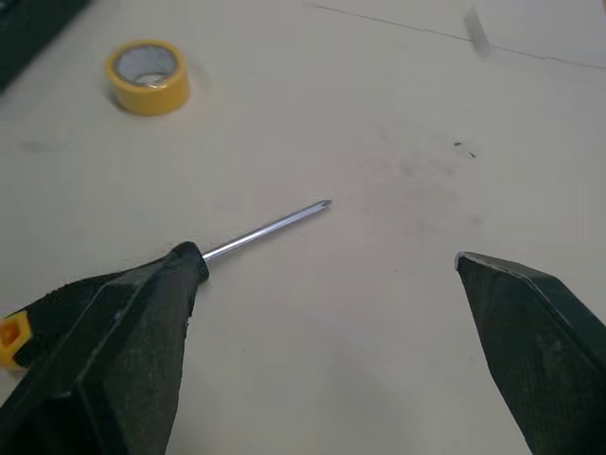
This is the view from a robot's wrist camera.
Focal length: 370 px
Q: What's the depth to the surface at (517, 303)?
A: 7.4 cm.
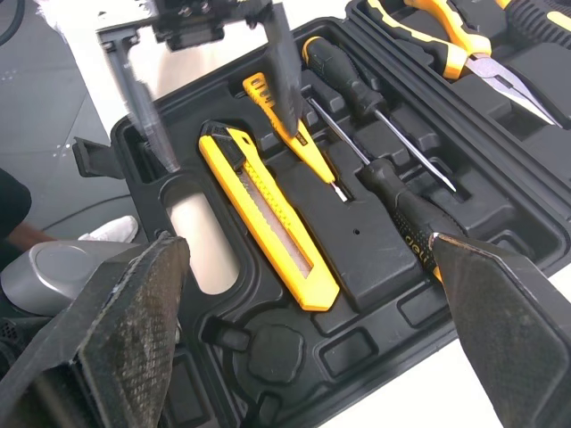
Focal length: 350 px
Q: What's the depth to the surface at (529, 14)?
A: 23.6 cm.
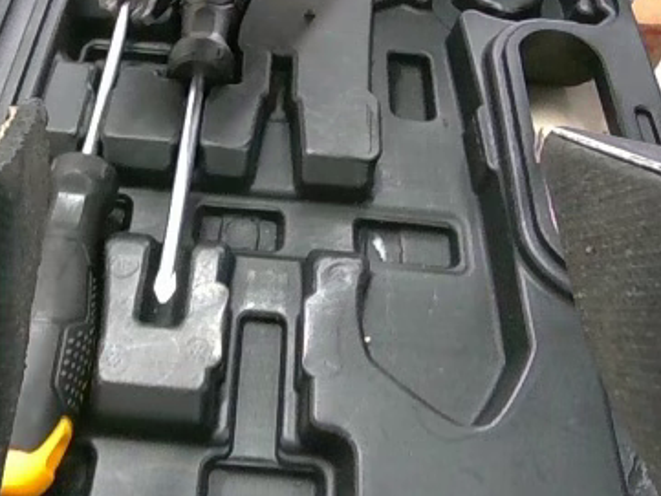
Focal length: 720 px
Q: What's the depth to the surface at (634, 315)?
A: 8.4 cm.
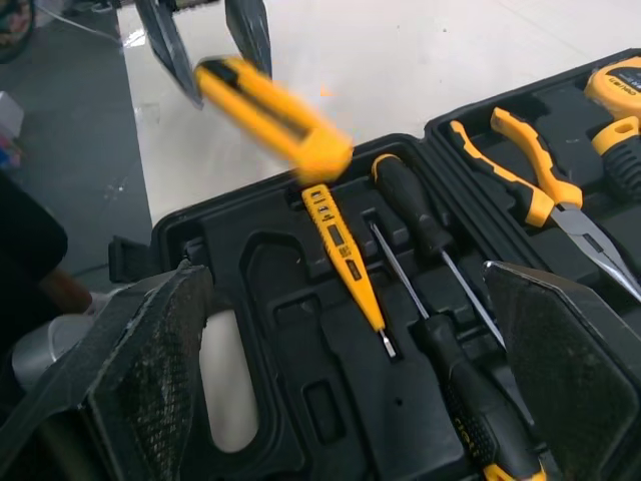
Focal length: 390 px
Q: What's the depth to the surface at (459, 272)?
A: 21.8 cm.
